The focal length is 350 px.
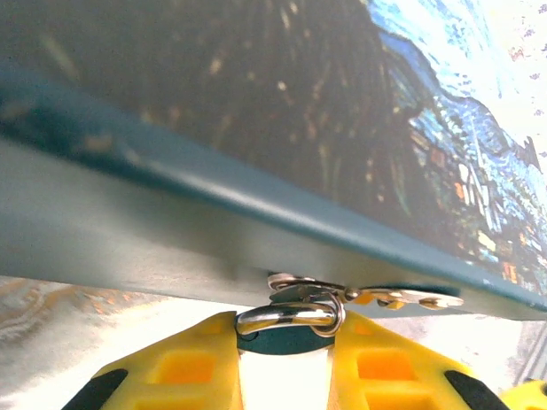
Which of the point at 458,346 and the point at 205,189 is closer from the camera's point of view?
the point at 205,189

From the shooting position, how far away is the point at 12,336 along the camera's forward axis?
0.095 m

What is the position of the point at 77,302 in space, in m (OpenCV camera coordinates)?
(-0.059, 0.029, 0.105)

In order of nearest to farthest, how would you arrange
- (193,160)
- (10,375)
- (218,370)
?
1. (193,160)
2. (218,370)
3. (10,375)

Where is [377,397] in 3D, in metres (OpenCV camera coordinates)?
(0.017, 0.032, 0.057)

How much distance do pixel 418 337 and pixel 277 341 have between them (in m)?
0.197

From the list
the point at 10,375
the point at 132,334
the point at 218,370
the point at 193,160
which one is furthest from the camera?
the point at 132,334

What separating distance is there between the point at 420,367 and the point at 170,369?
0.047 m

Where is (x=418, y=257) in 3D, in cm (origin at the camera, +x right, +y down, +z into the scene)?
(2.7, 1.0, 6.5)

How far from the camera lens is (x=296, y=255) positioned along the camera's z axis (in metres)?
0.060

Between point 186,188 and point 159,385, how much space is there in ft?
0.125

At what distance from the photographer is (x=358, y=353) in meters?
0.069

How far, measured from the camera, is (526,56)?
1.500 feet

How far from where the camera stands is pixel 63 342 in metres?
0.102

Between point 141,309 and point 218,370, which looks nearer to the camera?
point 218,370

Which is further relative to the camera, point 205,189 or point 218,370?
point 218,370

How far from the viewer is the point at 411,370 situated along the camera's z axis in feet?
0.206

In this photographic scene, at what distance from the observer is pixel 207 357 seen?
0.070m

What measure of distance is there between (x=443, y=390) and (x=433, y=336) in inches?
8.71

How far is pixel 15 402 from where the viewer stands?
9.5 cm

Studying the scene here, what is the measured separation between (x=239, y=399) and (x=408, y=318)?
19.6 cm

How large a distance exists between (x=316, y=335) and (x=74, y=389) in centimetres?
7.9

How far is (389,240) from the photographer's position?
0.061 m
